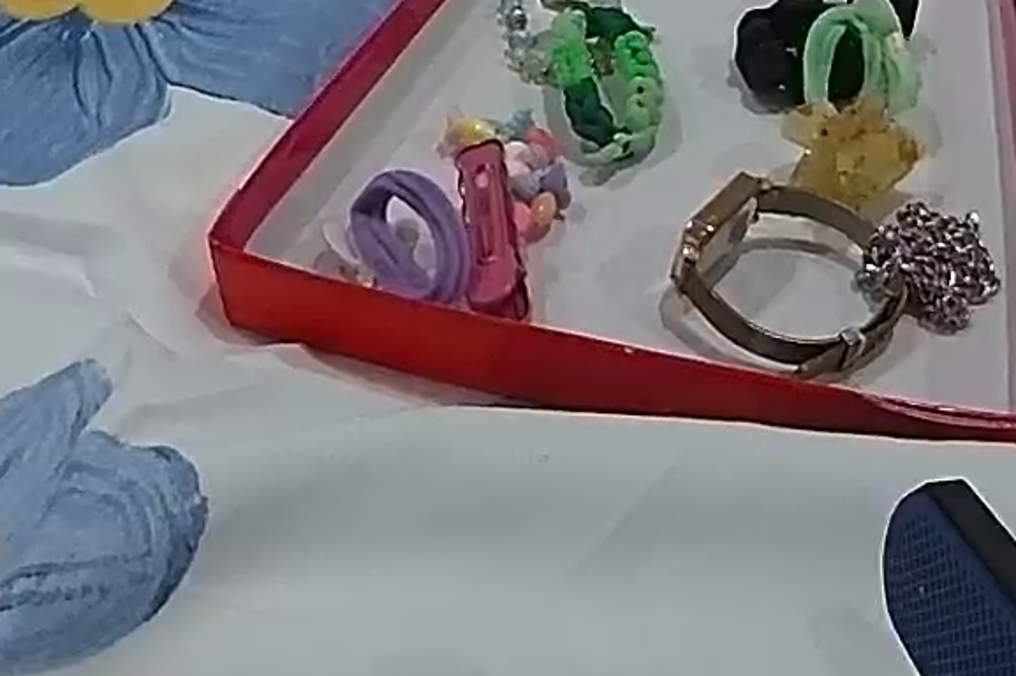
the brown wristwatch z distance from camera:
10.7 inches.
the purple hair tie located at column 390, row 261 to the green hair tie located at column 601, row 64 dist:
4.6 inches.
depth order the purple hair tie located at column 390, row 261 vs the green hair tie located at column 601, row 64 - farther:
The green hair tie.
